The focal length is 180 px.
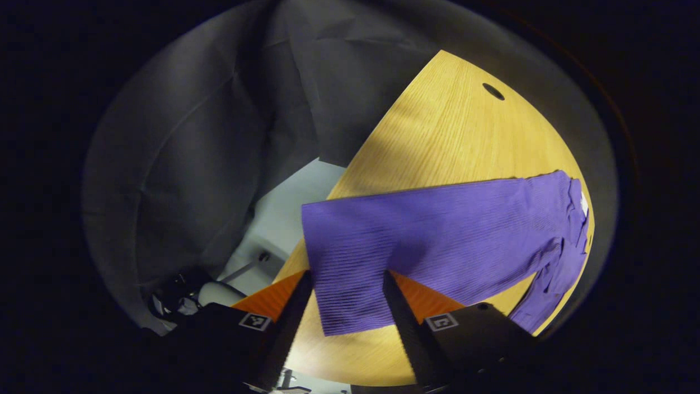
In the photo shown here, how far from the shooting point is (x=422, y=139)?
0.156 metres

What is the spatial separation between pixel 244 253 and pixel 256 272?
140mm

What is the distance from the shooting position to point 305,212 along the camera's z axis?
14.3 cm

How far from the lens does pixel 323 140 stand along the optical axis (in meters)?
0.783

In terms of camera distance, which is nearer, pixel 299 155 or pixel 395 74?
pixel 395 74

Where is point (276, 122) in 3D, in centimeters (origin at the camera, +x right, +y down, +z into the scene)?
(-28.0, -32.7, 59.5)

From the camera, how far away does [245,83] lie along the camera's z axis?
1.187 feet

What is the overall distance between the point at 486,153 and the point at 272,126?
68.3 cm

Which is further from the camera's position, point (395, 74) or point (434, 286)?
point (395, 74)

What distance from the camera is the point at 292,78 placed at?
449 mm

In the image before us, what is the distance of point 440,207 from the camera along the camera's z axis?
14.2cm

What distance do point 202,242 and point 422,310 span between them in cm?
68.4

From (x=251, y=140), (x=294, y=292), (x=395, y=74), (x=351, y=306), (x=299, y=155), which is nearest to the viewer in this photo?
(x=294, y=292)

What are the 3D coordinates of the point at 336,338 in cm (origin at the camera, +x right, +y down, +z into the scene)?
(-1.2, 14.6, 11.4)

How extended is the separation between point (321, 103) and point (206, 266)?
882 millimetres

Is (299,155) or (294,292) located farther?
(299,155)

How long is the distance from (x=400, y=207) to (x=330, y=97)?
593 mm

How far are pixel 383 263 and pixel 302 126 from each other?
69.5 cm

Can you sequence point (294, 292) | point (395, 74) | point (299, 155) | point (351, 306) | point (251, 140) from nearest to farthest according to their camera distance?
point (294, 292)
point (351, 306)
point (395, 74)
point (251, 140)
point (299, 155)

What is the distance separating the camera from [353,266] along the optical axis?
0.437ft

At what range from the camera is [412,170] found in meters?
0.149

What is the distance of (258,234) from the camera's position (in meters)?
0.860

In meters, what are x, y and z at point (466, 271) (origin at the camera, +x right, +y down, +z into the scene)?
(0.111, 0.079, 0.129)
